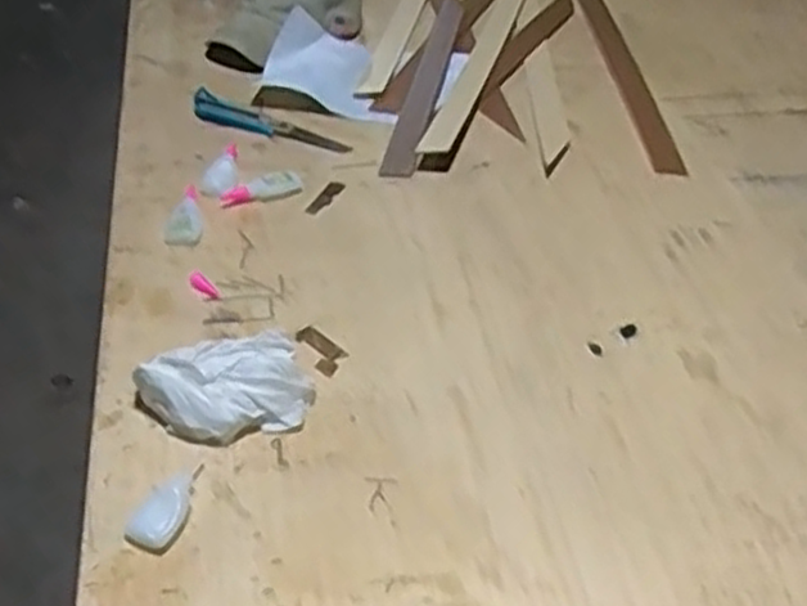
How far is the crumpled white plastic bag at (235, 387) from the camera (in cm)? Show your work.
Opposite edges: (144, 406), (304, 373)
Physical size ≈ 15.5 cm
Size in the image = √((304 − 144)² + (406 − 373)²) = 163 px
Focal length ≈ 930 px
Distance from the camera = focal length × physical size ÷ size in the image = 930 × 15.5 ÷ 163 = 88.4 cm
